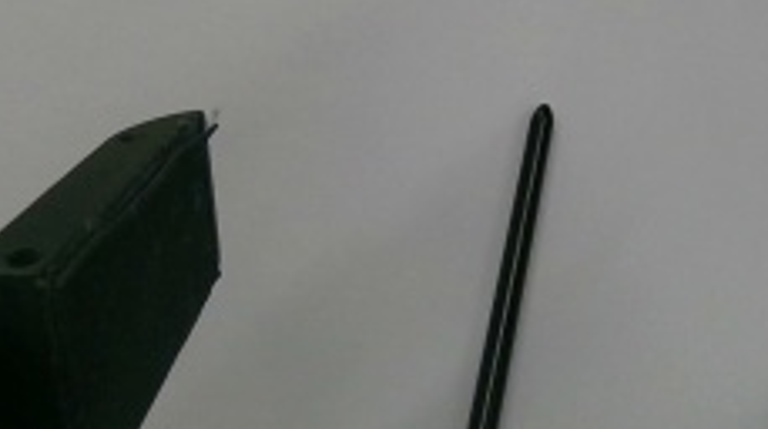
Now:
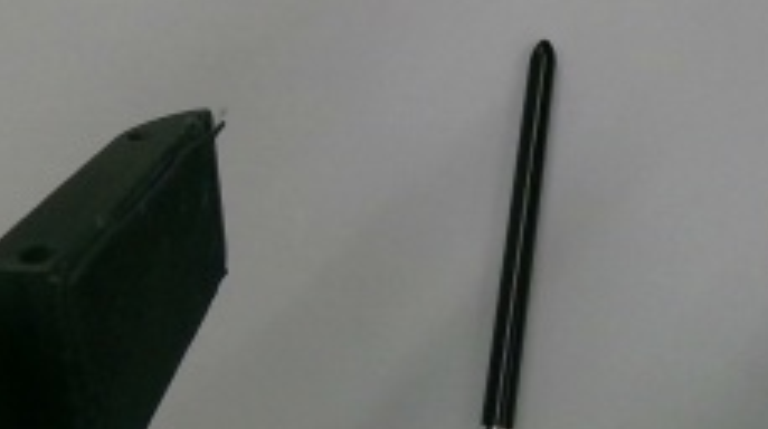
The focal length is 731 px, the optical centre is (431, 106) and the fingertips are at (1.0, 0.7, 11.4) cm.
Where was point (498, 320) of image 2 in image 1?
[486, 347]
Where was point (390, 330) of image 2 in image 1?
[384, 353]
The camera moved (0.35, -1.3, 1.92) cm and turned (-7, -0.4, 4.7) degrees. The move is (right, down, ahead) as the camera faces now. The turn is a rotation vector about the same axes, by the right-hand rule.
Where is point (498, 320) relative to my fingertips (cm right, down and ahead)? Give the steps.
Match in image 1: (486, 347)
Lens distortion: small
With the camera's turn undone = (486, 347) rotated by (7, 0.4, -4.7) degrees = (505, 246)
Shift in y = 246 - 320 = -74 px
Pixels from centre = 246 - 106 = 140 px
Depth = (focal length * move down - pixels from centre * move ahead) / shift = (731 * (-1.3) - 140 * 1.92) / (-74) = (-950.3 - 268.8) / (-74) = -1219.1 / (-74) = 16.5 cm
Right of the camera = (x - centre x) * depth / focal length = (498 - 431) * 16.5 / 731 = 1.5 cm
Down from the camera = (y - centre y) * depth / focal length = (320 - 106) * 16.5 / 731 = 4.8 cm
Offset = (right, down, depth) - fingertips = (1.5, 4.8, 16.5) - (1.0, 0.7, 11.4) = (0.5, 4.1, 5.1) cm
If I closed now, would that point be between the fingertips? no
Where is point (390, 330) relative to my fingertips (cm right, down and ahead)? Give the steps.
Match in image 1: (384, 353)
Lens distortion: small
With the camera's turn undone = (384, 353) rotated by (7, 0.4, -4.7) degrees = (407, 260)
Shift in y = 260 - 330 = -70 px
Pixels from centre = 260 - 106 = 154 px
Depth = (focal length * move down - pixels from centre * move ahead) / shift = (731 * (-1.3) - 154 * 1.92) / (-70) = (-950.3 - 295.68) / (-70) = -1245.98 / (-70) = 17.8 cm
Right of the camera = (x - centre x) * depth / focal length = (390 - 431) * 17.8 / 731 = -1.0 cm
Down from the camera = (y - centre y) * depth / focal length = (330 - 106) * 17.8 / 731 = 5.5 cm
Offset = (right, down, depth) - fingertips = (-1.0, 5.5, 17.8) - (1.0, 0.7, 11.4) = (-2.0, 4.8, 6.4) cm
If I closed now, would that point be between the fingertips? no
